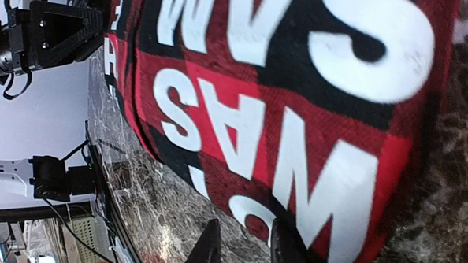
**If you index the photo as a matrix with rows counted from the top, does the flannel sit in an earlier row than the white lettering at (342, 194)?**
yes

**Claim one: the white lettering sits left of the flannel. Claim two: the white lettering sits right of the flannel. Which claim is true, the first claim or the second claim?**
the second claim

**Would nudging the white lettering rightward in the camera's view give it more room from the flannel?**
yes

